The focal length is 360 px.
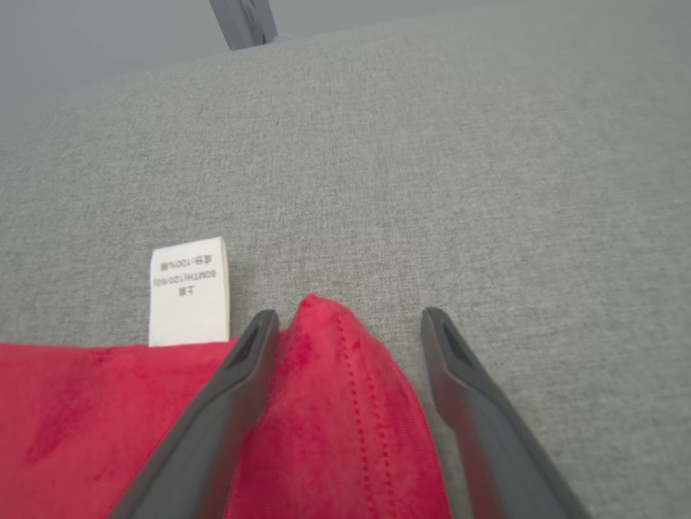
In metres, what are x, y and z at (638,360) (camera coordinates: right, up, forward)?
(0.077, -0.026, 0.090)

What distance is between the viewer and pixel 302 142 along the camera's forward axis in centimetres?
15.7

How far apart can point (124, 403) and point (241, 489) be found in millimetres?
41

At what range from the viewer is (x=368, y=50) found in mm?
205

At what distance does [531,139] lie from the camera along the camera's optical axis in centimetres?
14.0

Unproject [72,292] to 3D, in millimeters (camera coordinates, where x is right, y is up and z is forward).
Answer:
(-97, -12, 124)

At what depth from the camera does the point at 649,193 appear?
0.120 m

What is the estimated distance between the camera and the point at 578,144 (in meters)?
0.136

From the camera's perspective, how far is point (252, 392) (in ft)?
0.259

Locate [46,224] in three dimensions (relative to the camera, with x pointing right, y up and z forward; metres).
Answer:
(-0.128, 0.015, 0.151)

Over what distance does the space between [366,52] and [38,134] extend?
0.632 ft

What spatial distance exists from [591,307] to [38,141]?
0.273 meters

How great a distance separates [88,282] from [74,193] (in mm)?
59

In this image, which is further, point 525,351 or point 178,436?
point 525,351

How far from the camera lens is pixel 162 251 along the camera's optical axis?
110mm

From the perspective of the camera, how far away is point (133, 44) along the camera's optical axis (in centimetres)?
47.7

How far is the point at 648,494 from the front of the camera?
2.91 inches

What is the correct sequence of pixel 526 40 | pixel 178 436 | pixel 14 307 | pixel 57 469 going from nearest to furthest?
1. pixel 178 436
2. pixel 57 469
3. pixel 14 307
4. pixel 526 40

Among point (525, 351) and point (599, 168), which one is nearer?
point (525, 351)

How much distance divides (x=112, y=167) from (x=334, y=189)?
0.111 meters

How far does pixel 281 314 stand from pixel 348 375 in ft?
0.104

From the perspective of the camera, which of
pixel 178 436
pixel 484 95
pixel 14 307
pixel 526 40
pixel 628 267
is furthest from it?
pixel 526 40
